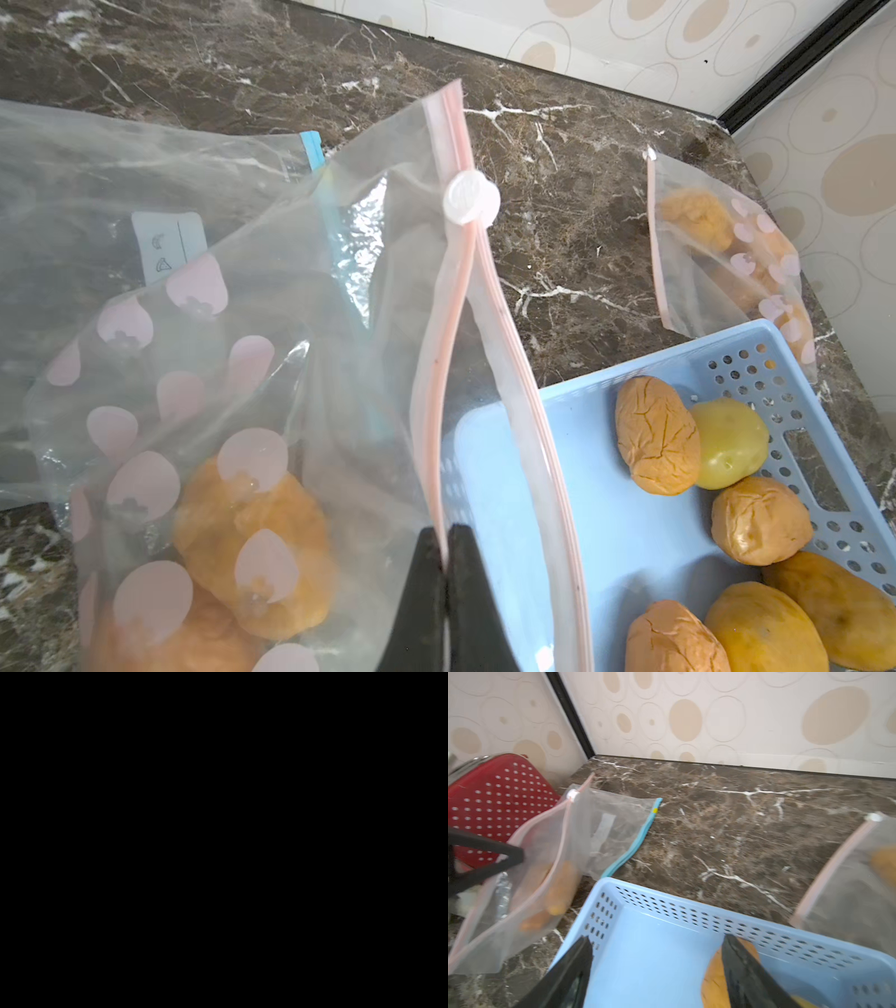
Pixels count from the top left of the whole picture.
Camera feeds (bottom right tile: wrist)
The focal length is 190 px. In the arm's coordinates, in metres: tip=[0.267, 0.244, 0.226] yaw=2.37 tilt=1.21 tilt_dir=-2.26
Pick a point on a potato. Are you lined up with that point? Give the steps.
Potato: at (713, 977)
Where the gripper would land if lowered straight down: (692, 993)
Offset right in the image ≈ 0.029 m
Offset up in the image ≈ 0.010 m
Image right, in the arm's axes = (cos(yaw), sin(yaw)) = (cos(2.37), sin(2.37)) = (-0.717, 0.697)
Image up, in the arm's axes = (-sin(yaw), cos(yaw)) = (-0.697, -0.717)
Move = offset right × image right + offset up × image up = 0.029 × (-0.717, 0.697) + 0.010 × (-0.697, -0.717) = (-0.028, 0.013) m
Goal = tip + move = (0.267, 0.244) + (-0.028, 0.013) = (0.239, 0.257) m
Distance to move = √((-0.028)² + 0.013²) = 0.031 m
Lined up (within 0.02 m)? 0.031 ≥ 0.02, so no
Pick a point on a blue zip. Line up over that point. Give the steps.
Blue zip: at (620, 829)
Where the gripper would land if lowered straight down: (692, 993)
Offset right in the image ≈ -0.134 m
Offset up in the image ≈ 0.297 m
Image right, in the arm's axes = (cos(yaw), sin(yaw)) = (cos(2.37), sin(2.37)) = (-0.717, 0.697)
Image up, in the arm's axes = (-sin(yaw), cos(yaw)) = (-0.697, -0.717)
Move = offset right × image right + offset up × image up = -0.134 × (-0.717, 0.697) + 0.297 × (-0.697, -0.717) = (-0.111, -0.306) m
Goal = tip + move = (0.267, 0.244) + (-0.111, -0.306) = (0.156, -0.062) m
Distance to move = √((-0.111)² + (-0.306)²) = 0.326 m
Lined up already (within 0.02 m)? 0.326 ≥ 0.02, so no
